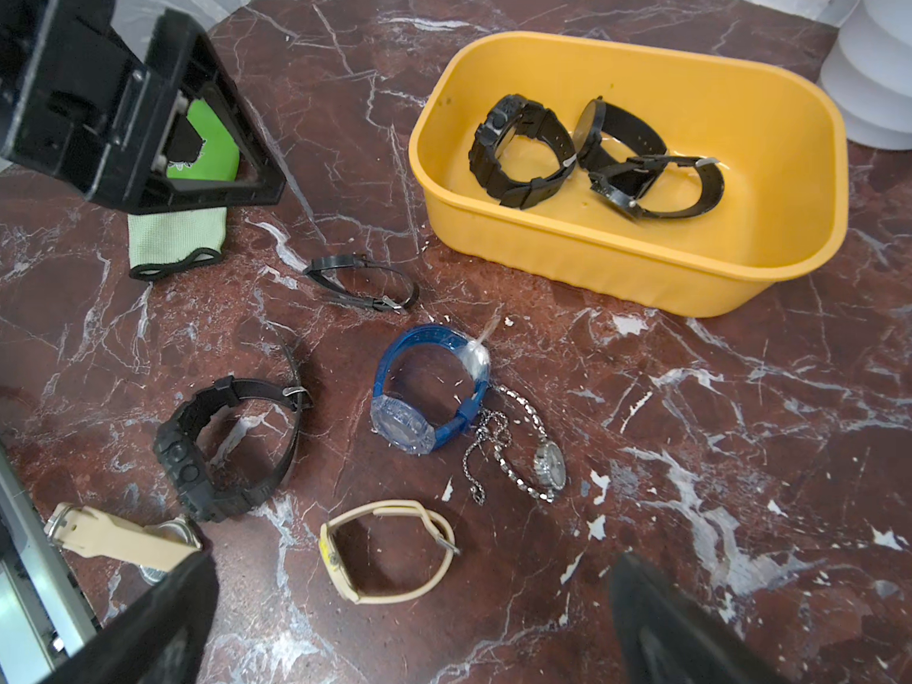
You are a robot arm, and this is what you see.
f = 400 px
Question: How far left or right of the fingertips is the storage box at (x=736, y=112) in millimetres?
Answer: 226 right

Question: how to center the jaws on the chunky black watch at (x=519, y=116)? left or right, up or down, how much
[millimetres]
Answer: 80 right and 95 up

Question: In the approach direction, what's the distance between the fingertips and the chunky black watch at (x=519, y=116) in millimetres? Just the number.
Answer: 279

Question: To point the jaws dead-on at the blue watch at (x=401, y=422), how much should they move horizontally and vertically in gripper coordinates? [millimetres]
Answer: 6 left and 46 down

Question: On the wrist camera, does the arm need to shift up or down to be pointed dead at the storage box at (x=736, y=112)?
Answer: up

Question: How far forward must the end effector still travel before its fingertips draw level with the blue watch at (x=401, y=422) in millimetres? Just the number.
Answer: 115

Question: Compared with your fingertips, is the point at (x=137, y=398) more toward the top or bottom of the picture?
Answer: top

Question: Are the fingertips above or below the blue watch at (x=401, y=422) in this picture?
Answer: below

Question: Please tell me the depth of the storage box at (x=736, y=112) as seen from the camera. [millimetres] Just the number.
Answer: 280

